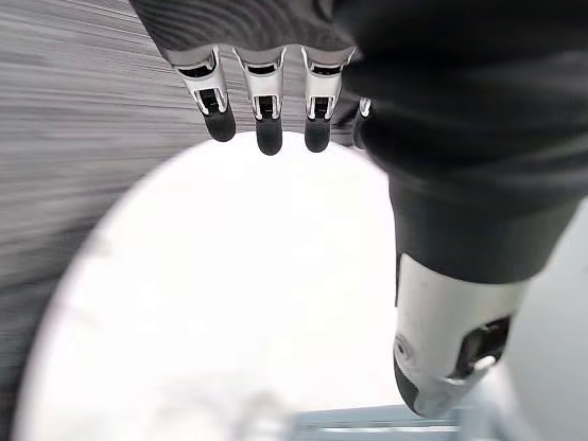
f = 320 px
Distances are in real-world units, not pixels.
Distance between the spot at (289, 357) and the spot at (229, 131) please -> Around 29.0cm.
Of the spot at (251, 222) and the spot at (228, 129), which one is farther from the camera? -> The spot at (251, 222).
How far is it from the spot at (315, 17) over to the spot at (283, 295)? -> Around 36.1cm.
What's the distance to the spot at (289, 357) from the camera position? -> Around 38.0cm.
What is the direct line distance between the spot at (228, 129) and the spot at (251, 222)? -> Around 22.3cm.
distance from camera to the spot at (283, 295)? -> Around 40.1cm.
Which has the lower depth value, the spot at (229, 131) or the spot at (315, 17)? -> The spot at (315, 17).
